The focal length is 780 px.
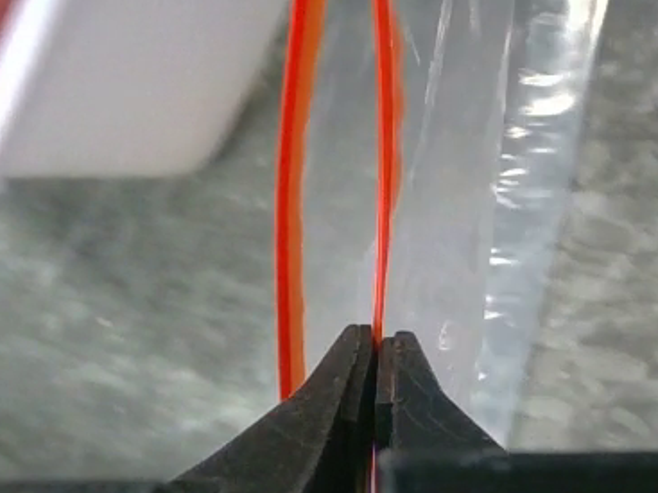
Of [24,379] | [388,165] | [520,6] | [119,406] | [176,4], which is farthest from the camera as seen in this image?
[24,379]

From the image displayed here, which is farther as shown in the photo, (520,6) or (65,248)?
(65,248)

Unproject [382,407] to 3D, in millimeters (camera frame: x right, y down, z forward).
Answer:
(7, 21, 100)

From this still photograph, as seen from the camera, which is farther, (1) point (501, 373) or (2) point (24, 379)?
(2) point (24, 379)

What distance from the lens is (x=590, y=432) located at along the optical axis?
29.4cm

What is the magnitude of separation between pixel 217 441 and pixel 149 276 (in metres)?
0.088

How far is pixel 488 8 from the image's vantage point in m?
0.316

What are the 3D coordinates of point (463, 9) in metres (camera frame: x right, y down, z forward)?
(0.057, -0.099, 0.321)

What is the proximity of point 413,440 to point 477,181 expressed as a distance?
0.788ft

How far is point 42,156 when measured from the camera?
0.914 ft

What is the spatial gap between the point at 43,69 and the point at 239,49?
113 millimetres

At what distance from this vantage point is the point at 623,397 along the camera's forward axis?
28.8 centimetres

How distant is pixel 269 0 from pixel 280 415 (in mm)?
268

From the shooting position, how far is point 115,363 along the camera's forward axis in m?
0.405

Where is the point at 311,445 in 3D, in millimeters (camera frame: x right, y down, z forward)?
(-2, 22, 88)

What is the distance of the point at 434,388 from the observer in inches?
4.19

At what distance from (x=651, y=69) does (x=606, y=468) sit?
0.942 feet

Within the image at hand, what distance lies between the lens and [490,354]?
1.028ft

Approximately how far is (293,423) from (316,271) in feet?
0.841

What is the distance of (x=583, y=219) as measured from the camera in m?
0.296

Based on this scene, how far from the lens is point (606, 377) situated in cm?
29.1

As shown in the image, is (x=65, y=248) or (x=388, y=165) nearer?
(x=388, y=165)

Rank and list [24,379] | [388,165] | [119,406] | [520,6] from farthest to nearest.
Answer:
1. [24,379]
2. [119,406]
3. [388,165]
4. [520,6]
